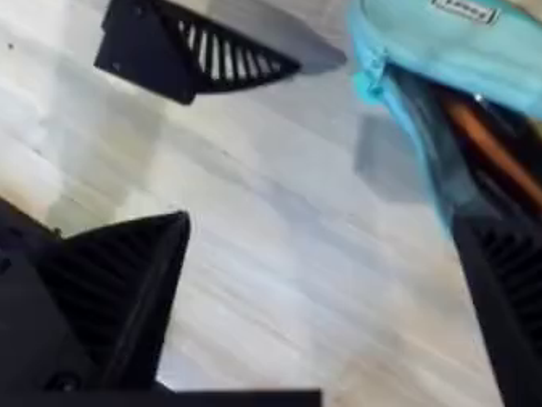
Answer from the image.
From the lens, the spot at pixel column 213, row 250 is about 463 millimeters away.
Of the two, the spot at pixel column 348, row 0 and the spot at pixel column 283, row 195, the farther is the spot at pixel column 283, row 195.
Looking through the camera, the spot at pixel column 444, row 102 is about 323 millimeters away.
The spot at pixel column 381, row 383 and the spot at pixel column 402, row 259 are 100 millimeters apart.
The real-world distance between the spot at pixel column 317, row 111 and the spot at pixel column 283, row 195 is approximately 67 millimeters.
Measured from the camera, the spot at pixel column 381, row 383 is 432 millimeters away.
